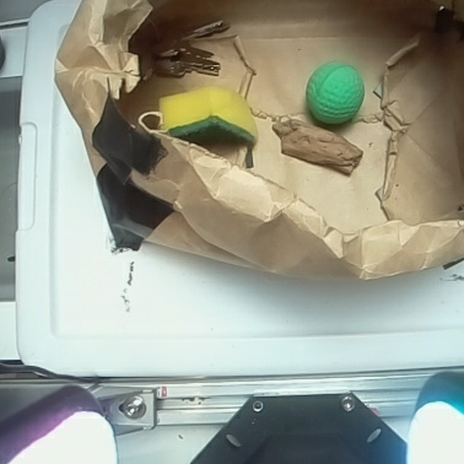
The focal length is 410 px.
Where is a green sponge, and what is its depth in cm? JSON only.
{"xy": [210, 113], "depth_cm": 26.1}
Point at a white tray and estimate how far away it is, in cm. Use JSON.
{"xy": [282, 323], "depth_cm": 29.0}
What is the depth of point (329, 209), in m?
0.296
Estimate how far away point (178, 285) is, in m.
0.295
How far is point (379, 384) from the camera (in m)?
0.285
